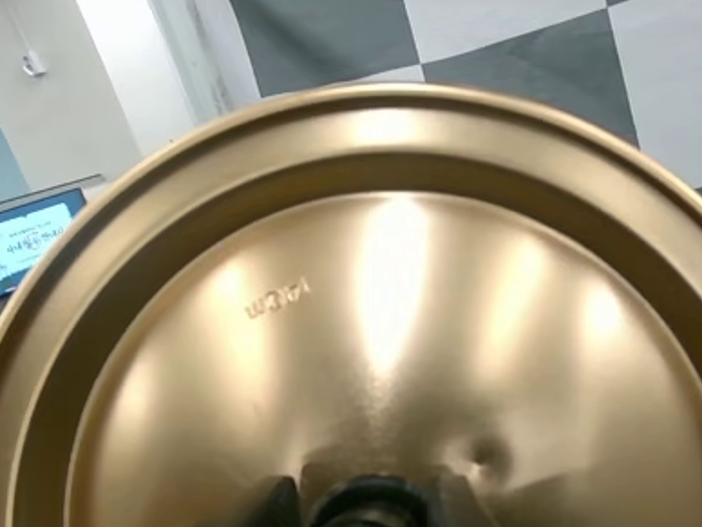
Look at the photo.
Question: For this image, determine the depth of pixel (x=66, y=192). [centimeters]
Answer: 373.5 centimeters

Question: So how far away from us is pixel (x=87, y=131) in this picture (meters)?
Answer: 4.088 meters

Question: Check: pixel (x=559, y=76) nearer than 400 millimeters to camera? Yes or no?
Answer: no

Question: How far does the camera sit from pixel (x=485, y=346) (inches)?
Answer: 5.6 inches

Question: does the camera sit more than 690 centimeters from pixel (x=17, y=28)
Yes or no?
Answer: no

